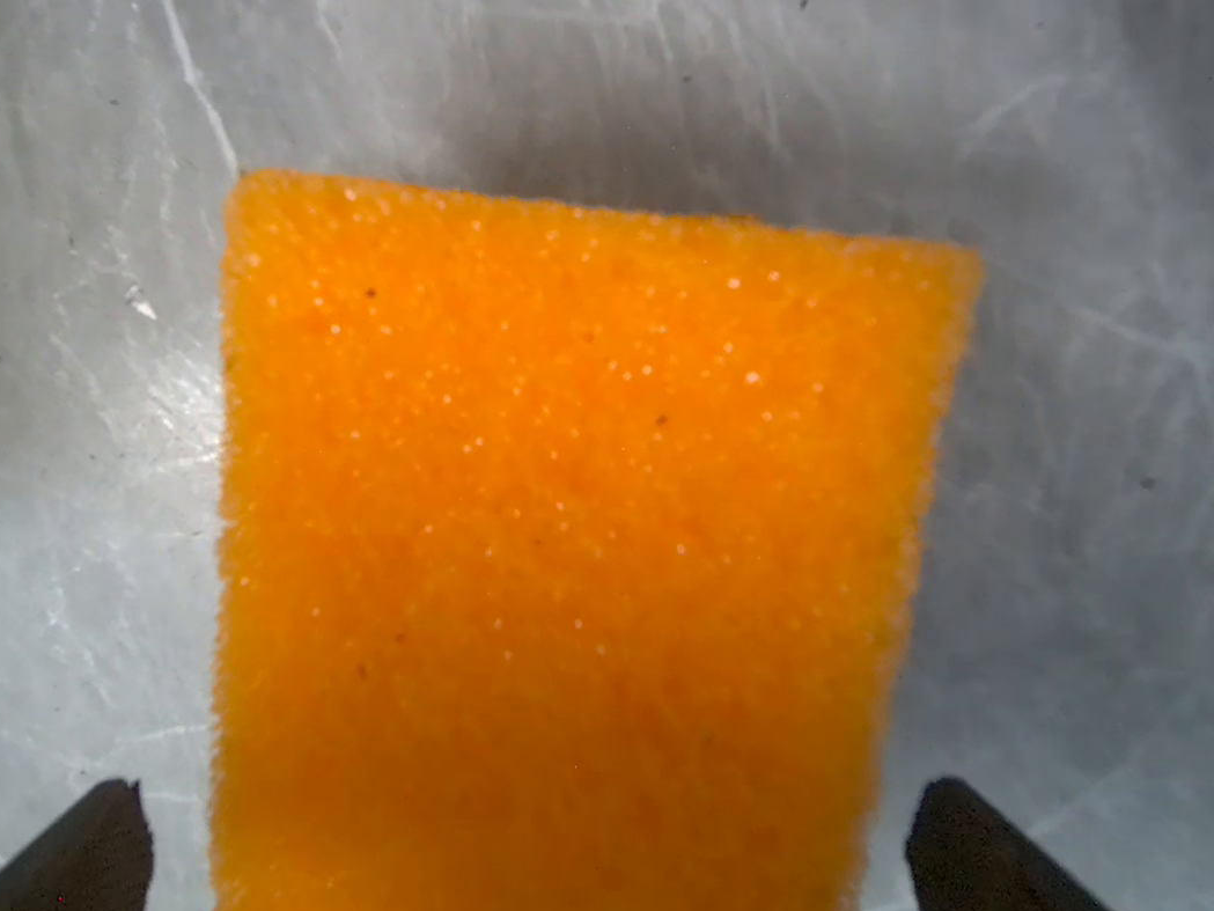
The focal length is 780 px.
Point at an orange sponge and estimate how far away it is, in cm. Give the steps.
Position in the image: (585, 430)
Edge pixels: (219, 630), (889, 682)
Size in pixels = √((889 - 219)² + (682 - 630)²) = 672 px
Real size ≈ 6.8 cm
Distance = focal length × real size / size in pixels = 780 × 6.8 / 672 = 7.9 cm
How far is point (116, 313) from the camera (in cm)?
12.4
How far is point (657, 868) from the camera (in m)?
0.079
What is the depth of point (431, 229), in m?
0.076
